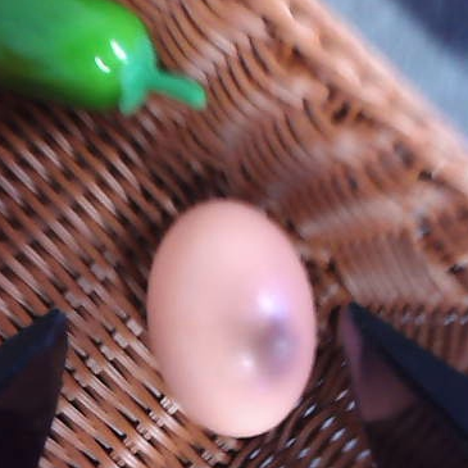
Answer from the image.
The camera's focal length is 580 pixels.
Looking at the egg, how wide is it?
4.4 centimeters
